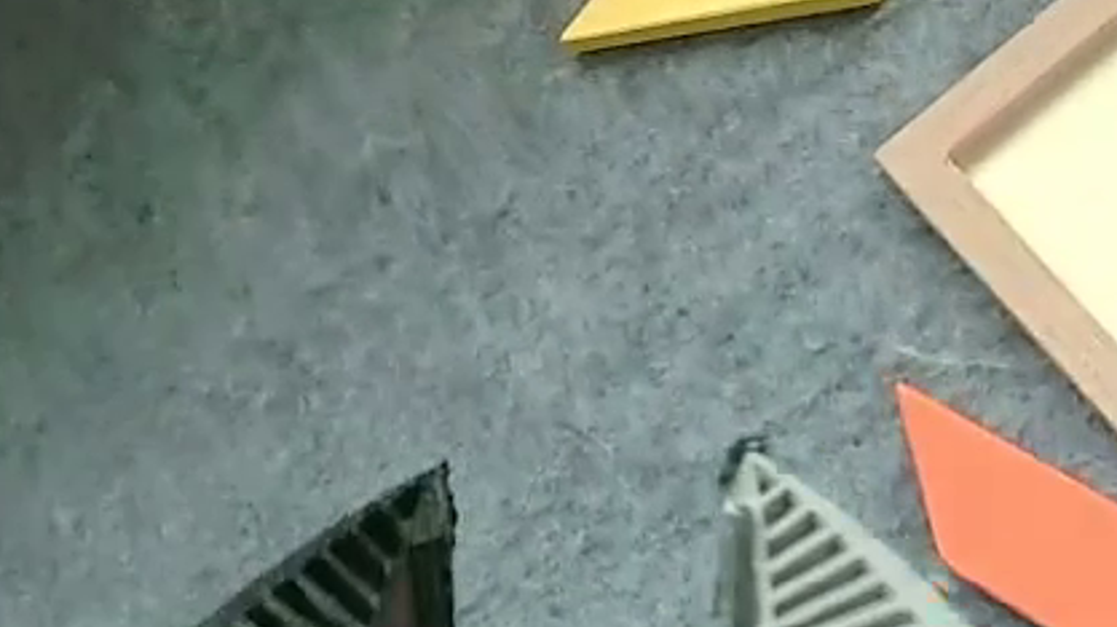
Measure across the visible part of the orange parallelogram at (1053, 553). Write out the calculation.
Real size ≈ 2.5 cm
Opposite edges: (1016, 613), (1093, 490)
Apparent size = √((1093 - 1016)² + (613 - 490)²) = 145 px
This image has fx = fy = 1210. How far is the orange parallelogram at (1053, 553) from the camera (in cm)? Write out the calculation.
Depth = focal length · real size / apparent size = 1210 · 2.5 / 145 = 20.9 cm
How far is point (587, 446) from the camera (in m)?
0.26
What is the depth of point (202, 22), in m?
0.33
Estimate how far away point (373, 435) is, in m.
0.28
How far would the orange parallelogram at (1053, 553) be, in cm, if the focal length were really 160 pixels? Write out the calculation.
Depth = focal length · real size / apparent size = 160 · 2.5 / 145 = 2.8 cm
